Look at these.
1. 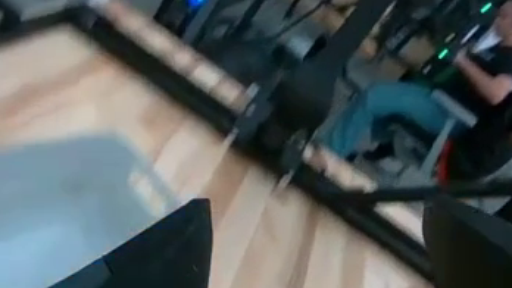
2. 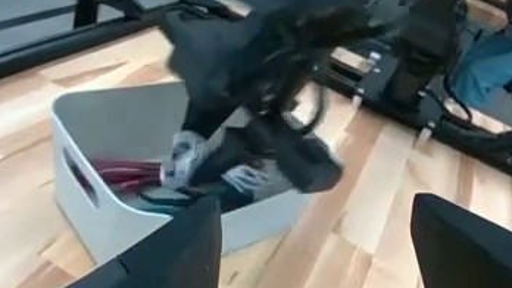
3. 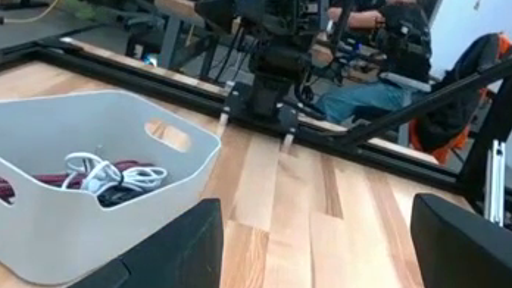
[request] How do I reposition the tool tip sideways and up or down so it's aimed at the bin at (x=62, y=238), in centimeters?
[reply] Left by 14.6 centimeters / down by 11.3 centimeters.
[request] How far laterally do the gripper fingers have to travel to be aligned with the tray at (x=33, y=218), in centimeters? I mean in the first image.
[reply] Left by 23.5 centimeters.
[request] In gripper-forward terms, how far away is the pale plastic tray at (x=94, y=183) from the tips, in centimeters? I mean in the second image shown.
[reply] About 16.7 centimeters.
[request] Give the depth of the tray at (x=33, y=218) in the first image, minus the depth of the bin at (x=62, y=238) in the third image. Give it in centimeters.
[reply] 13.7 centimeters.
